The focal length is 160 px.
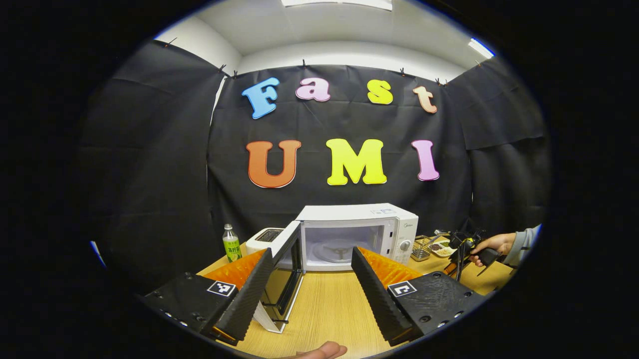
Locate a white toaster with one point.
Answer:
(264, 239)

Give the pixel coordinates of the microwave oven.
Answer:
(359, 235)

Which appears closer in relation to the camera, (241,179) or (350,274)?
(350,274)

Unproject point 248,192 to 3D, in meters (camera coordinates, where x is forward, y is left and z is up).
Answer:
(0.803, 0.363, -0.063)

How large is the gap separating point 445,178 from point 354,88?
0.892 meters

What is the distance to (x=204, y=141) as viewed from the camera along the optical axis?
28.28 inches

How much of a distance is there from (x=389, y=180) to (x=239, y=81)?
126.6 centimetres

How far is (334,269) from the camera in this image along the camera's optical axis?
479 millimetres

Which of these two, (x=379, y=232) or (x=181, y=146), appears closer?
(x=379, y=232)

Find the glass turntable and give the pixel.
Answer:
[339, 251]

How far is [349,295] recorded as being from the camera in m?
0.342

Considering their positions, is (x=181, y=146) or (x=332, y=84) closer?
(x=181, y=146)

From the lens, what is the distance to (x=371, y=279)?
0.282ft

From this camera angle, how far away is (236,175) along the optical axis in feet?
2.621

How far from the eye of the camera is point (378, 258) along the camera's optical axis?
4.61 inches

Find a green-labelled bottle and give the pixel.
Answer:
(231, 243)

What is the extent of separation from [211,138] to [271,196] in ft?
1.806

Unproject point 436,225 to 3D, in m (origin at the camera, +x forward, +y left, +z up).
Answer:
(0.769, -0.761, -0.316)

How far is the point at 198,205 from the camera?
68.0cm

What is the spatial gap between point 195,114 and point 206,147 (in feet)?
0.787

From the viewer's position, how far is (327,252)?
566 mm
